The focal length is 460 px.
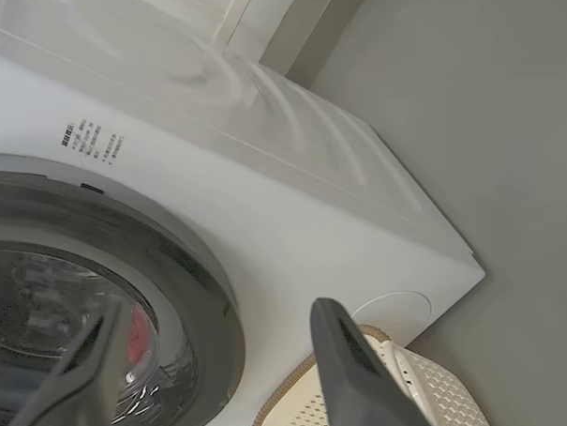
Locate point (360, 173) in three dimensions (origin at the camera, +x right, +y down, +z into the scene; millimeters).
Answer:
(88, -47, 571)

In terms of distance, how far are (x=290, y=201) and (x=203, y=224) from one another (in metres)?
0.086

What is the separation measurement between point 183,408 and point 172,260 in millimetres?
255

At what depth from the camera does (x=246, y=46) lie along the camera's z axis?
1223mm

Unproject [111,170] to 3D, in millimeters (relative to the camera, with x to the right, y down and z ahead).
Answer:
(-151, -38, 385)

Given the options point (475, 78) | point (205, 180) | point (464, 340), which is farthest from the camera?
point (475, 78)

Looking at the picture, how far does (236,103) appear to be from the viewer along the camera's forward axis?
53.3cm

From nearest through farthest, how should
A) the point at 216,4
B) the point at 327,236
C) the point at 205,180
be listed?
the point at 205,180 → the point at 327,236 → the point at 216,4

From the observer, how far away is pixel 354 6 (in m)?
1.124

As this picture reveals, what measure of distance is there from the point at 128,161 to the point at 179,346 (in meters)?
0.227

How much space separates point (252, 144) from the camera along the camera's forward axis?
1.503 feet

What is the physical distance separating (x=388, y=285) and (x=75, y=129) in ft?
1.215

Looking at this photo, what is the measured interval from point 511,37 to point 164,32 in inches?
18.63

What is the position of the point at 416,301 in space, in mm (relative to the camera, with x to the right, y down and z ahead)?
(151, 104, 560)

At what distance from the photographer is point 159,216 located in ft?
1.312

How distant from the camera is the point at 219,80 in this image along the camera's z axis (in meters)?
0.574

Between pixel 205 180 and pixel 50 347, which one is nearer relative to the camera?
pixel 205 180

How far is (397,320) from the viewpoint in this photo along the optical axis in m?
0.574

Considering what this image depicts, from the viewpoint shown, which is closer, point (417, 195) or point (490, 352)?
point (490, 352)

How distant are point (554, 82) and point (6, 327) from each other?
2.477 feet

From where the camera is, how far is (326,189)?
1.545 feet

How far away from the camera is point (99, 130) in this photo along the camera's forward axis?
14.36 inches

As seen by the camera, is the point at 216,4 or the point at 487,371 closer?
the point at 487,371
